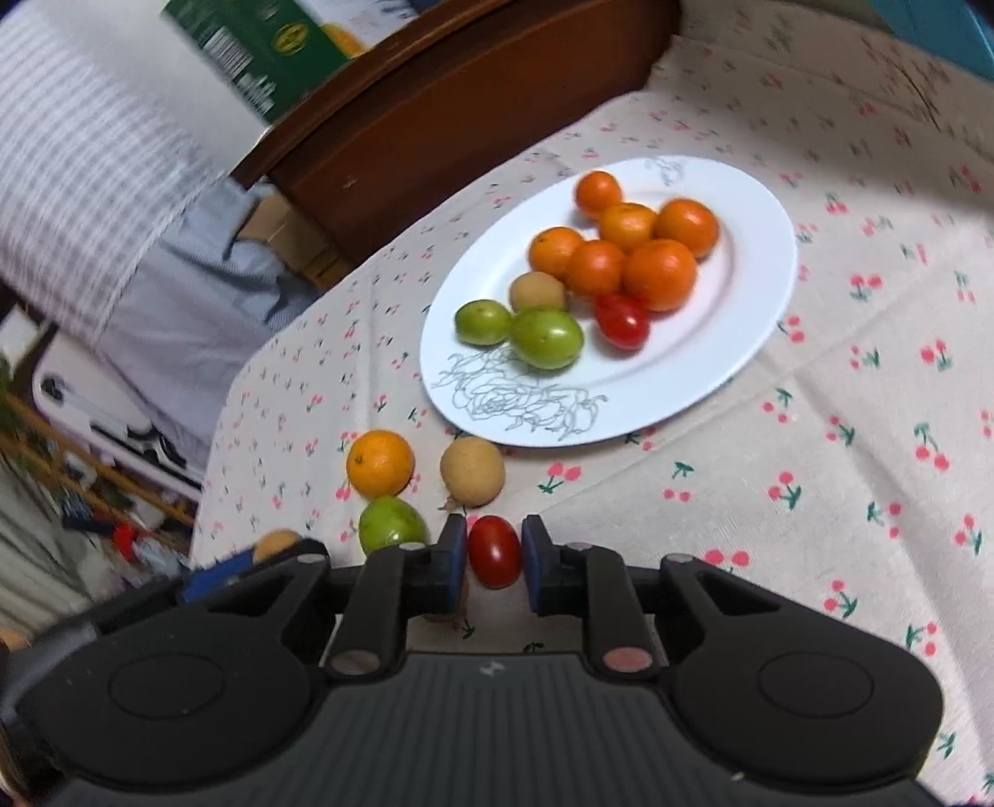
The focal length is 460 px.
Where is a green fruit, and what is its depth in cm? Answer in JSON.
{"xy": [547, 337], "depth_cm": 19.1}
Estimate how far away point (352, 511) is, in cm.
23.5
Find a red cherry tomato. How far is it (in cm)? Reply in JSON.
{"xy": [622, 320], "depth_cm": 17.8}
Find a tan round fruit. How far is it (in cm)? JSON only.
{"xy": [471, 466], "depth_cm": 18.2}
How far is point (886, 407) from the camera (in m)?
0.115
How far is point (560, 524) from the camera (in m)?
0.166
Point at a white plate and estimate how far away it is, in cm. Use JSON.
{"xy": [609, 393], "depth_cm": 17.5}
